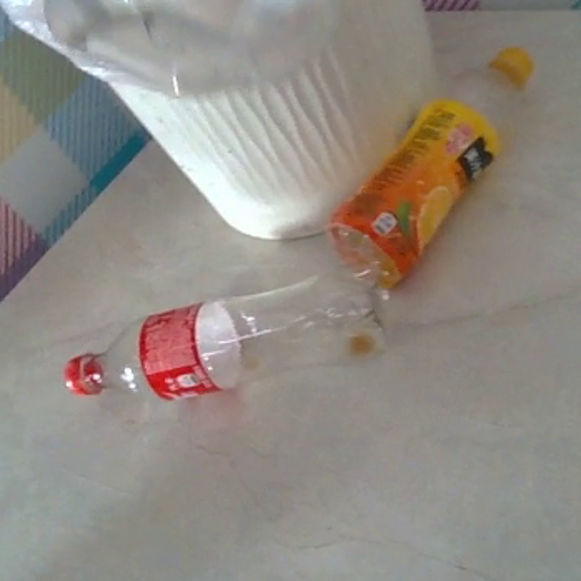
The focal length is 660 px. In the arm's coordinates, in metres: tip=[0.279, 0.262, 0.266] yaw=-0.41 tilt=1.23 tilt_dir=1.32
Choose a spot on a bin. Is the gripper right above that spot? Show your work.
Bin: pixel (305, 119)
Going straight down, the gripper lands: below the picture
Offset right in the picture ≈ -0.046 m
Offset up in the picture ≈ 0.345 m
Picture right, in the arm's axes = (cos(yaw), sin(yaw)) = (cos(-0.41), sin(-0.41)) = (0.917, -0.399)
Picture up, in the arm's axes = (-sin(yaw), cos(yaw)) = (0.399, 0.917)
Move = offset right × picture right + offset up × picture up = -0.046 × (0.917, -0.399) + 0.345 × (0.399, 0.917) = (0.095, 0.335) m
Target = tip + move = (0.279, 0.262) + (0.095, 0.335) = (0.374, 0.597) m
Distance to move = √(0.095² + 0.335²) = 0.348 m
Lined up (within 0.02 m)? 0.348 ≥ 0.02, so no
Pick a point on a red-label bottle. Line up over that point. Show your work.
Red-label bottle: pixel (190, 350)
Going straight down, the gripper lands: below the picture
Offset right in the picture ≈ -0.152 m
Offset up in the picture ≈ 0.225 m
Picture right, in the arm's axes = (cos(yaw), sin(yaw)) = (cos(-0.41), sin(-0.41)) = (0.917, -0.399)
Picture up, in the arm's axes = (-sin(yaw), cos(yaw)) = (0.399, 0.917)
Move = offset right × picture right + offset up × picture up = -0.152 × (0.917, -0.399) + 0.225 × (0.399, 0.917) = (-0.050, 0.267) m
Target = tip + move = (0.279, 0.262) + (-0.050, 0.267) = (0.229, 0.529) m
Distance to move = √((-0.050)² + 0.267²) = 0.272 m
Already lined up (within 0.02 m)? 0.272 ≥ 0.02, so no
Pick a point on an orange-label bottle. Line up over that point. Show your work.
Orange-label bottle: pixel (422, 202)
Going straight down, the gripper lands: below the picture
Offset right in the picture ≈ 0.009 m
Offset up in the picture ≈ 0.297 m
Picture right, in the arm's axes = (cos(yaw), sin(yaw)) = (cos(-0.41), sin(-0.41)) = (0.917, -0.399)
Picture up, in the arm's axes = (-sin(yaw), cos(yaw)) = (0.399, 0.917)
Move = offset right × picture right + offset up × picture up = 0.009 × (0.917, -0.399) + 0.297 × (0.399, 0.917) = (0.127, 0.269) m
Target = tip + move = (0.279, 0.262) + (0.127, 0.269) = (0.406, 0.531) m
Distance to move = √(0.127² + 0.269²) = 0.297 m
Already lined up (within 0.02 m)? 0.297 ≥ 0.02, so no
